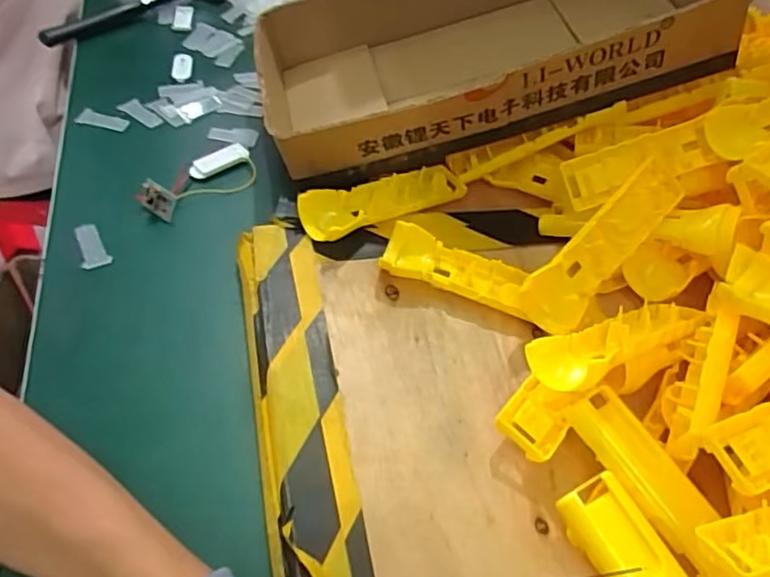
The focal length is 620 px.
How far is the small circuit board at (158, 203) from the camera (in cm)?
54.8
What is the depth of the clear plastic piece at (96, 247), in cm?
52.3
